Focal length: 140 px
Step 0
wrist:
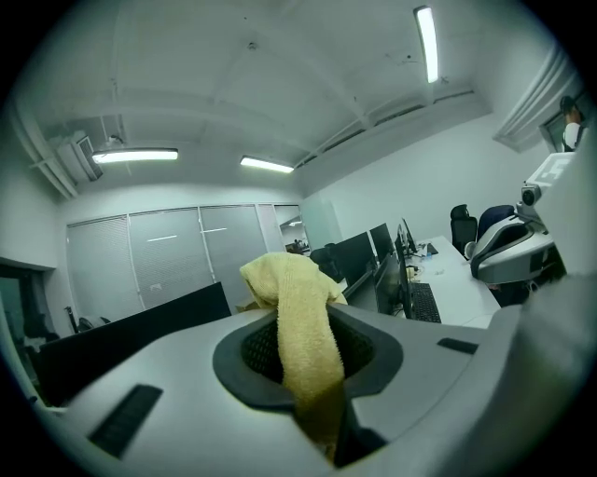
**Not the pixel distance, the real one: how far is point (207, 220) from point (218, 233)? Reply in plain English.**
The vector from point (207, 220) to point (218, 233) has a length of 0.31 metres.

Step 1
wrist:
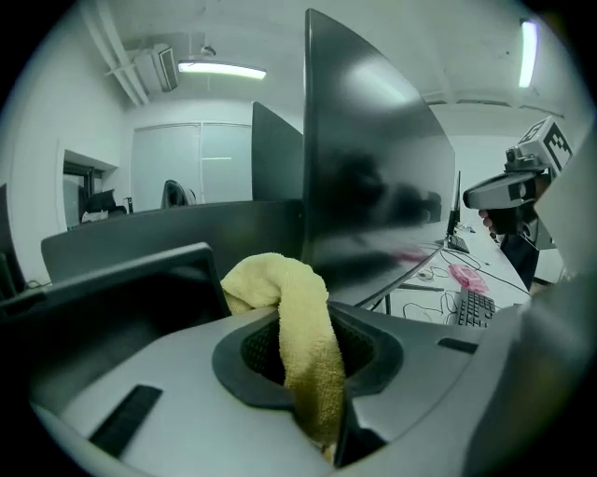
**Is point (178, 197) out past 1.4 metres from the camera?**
no

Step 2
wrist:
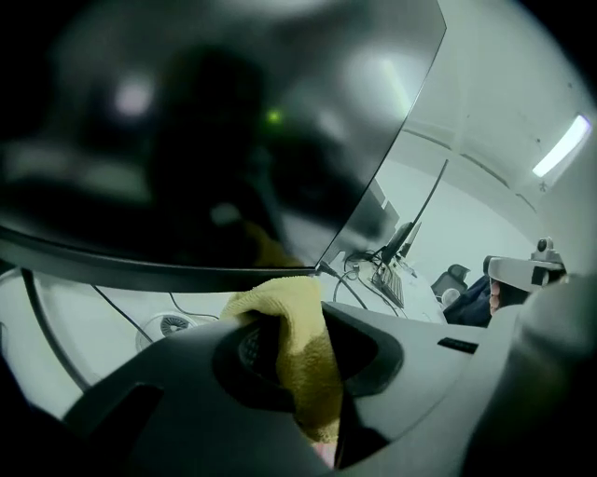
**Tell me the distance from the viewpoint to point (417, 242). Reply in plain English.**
The distance from the camera to point (417, 242) comes out to 2.33 metres.

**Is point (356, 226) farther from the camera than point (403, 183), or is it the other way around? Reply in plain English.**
Between point (356, 226) and point (403, 183), the greater distance from the camera belongs to point (403, 183).

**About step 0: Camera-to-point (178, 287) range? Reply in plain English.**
Point (178, 287) sits 1.67 metres from the camera.

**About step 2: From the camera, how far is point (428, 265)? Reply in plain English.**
The distance from the camera to point (428, 265) comes out to 2.14 metres.

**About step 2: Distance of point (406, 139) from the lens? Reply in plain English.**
Point (406, 139) lies at roughly 2.50 metres from the camera.

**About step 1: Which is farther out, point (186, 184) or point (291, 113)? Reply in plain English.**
Of the pair point (186, 184) and point (291, 113), the one farther out is point (291, 113).

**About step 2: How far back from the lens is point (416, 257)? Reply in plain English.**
The distance from the camera to point (416, 257) is 2.31 metres.

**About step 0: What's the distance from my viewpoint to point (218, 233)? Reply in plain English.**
Seen from the camera, point (218, 233) lies at a depth of 2.31 metres.

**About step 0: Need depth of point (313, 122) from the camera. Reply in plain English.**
Seen from the camera, point (313, 122) lies at a depth of 2.51 metres.

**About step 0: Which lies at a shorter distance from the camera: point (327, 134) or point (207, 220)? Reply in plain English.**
Comparing point (327, 134) and point (207, 220), the smaller distance from the camera belongs to point (207, 220).

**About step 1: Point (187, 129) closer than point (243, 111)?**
yes

